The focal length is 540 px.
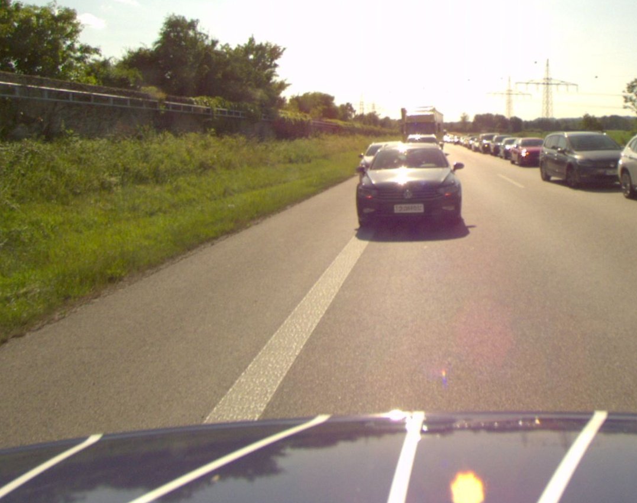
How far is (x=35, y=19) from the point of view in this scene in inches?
583

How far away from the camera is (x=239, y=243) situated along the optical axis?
378 inches

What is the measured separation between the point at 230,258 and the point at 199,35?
1792 centimetres

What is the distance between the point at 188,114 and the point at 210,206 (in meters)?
6.24

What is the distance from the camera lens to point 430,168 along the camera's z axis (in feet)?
35.6

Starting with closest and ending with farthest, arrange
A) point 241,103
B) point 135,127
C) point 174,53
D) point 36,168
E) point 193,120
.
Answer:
point 36,168 → point 135,127 → point 193,120 → point 174,53 → point 241,103

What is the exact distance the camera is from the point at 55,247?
9259 mm

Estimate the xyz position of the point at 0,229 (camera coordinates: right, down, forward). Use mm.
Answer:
(-4803, -466, 9595)

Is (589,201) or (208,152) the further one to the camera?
(208,152)

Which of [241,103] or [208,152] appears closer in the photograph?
[208,152]

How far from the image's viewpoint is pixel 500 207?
1186 centimetres

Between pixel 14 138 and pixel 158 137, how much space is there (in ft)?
19.6

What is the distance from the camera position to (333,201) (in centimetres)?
1478

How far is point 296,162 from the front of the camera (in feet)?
90.9

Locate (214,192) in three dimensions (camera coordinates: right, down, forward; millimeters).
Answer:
(-2797, -1742, 16089)

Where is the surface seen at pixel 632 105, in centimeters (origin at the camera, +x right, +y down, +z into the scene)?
(3781, -1695, 5729)

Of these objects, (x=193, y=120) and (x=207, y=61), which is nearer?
(x=193, y=120)

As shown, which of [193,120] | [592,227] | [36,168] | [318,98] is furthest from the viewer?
[318,98]

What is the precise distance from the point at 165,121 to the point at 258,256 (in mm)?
11808

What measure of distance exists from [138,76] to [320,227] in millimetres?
12342

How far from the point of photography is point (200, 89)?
2506cm

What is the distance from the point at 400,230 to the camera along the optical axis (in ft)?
32.1

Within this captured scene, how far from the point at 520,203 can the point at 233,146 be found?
1292 centimetres
